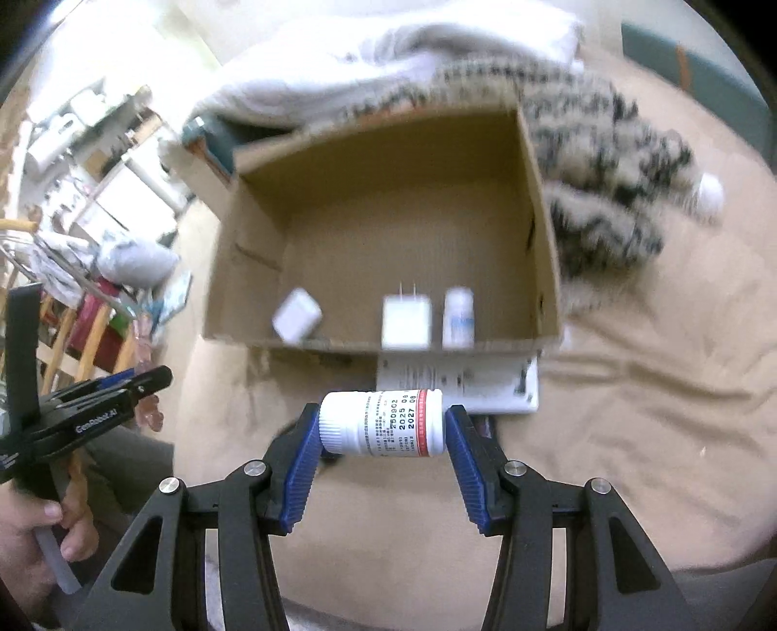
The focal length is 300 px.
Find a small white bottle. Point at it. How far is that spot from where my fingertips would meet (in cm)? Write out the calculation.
Where the fingertips would meet: at (389, 419), depth ~ 12.9 cm
Small white bottle: at (458, 318), depth ~ 23.6 cm
Ahead = object depth - fingertip depth = 23.6 - 12.9 = 10.7 cm
Right of the fingertips ~ 5.6 cm
Down from the fingertips ~ -5.1 cm
Distance = sqrt(ahead**2 + right**2 + down**2) = sqrt(10.7**2 + 5.6**2 + (-5.1)**2) = 13.1 cm
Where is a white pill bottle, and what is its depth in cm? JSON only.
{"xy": [383, 422], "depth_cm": 10.6}
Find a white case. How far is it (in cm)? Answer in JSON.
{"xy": [297, 316], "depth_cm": 29.5}
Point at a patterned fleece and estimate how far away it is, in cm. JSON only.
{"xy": [612, 160], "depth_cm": 18.3}
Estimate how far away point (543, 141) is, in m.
0.260
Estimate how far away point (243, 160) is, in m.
0.263
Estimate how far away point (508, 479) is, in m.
0.070
